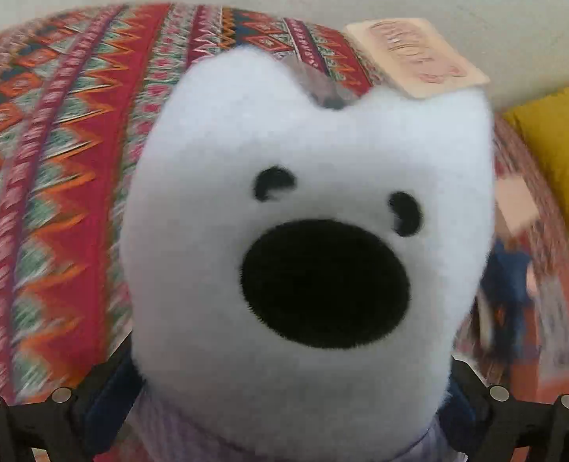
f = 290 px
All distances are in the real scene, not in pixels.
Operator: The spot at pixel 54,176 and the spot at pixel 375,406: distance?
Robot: 6.8 in
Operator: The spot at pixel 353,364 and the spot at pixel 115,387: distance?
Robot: 2.5 in
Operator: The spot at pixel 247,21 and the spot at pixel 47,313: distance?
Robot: 12.1 in
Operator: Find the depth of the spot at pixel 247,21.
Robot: 9.9 in
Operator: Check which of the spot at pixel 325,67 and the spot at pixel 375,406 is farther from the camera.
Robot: the spot at pixel 325,67
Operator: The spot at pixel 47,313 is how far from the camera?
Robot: 3.8 in
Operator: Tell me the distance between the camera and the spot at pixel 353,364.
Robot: 2.4 in
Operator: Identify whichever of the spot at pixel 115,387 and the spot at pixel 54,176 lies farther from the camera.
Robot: the spot at pixel 54,176
